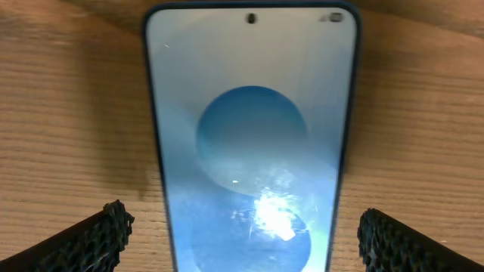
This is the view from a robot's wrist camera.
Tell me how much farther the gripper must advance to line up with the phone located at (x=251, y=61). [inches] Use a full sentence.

The forward offset of the phone located at (x=251, y=61) from the gripper's fingertips along the approach axis is 0.7 in.

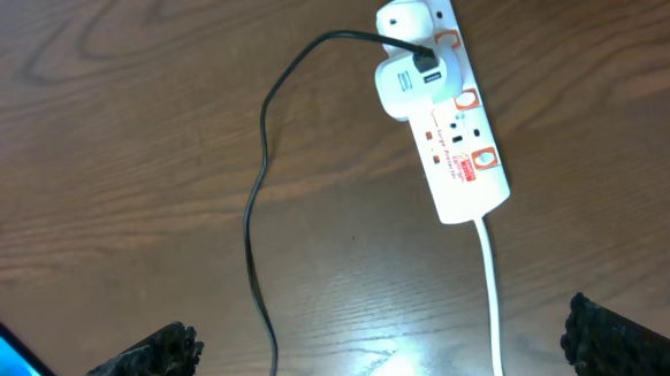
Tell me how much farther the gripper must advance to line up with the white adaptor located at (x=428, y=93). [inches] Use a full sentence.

The forward offset of the white adaptor located at (x=428, y=93) from the gripper's fingertips along the approach axis is 9.3 in.

